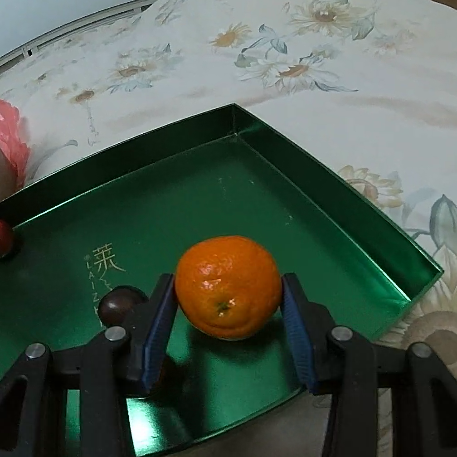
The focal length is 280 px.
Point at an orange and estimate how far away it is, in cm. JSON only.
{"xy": [226, 279], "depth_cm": 9.7}
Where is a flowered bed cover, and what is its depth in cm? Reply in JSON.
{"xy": [370, 88], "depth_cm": 27.9}
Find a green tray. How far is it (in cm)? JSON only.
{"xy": [116, 217], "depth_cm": 19.8}
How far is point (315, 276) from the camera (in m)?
0.147
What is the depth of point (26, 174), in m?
0.264
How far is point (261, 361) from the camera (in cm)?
11.8
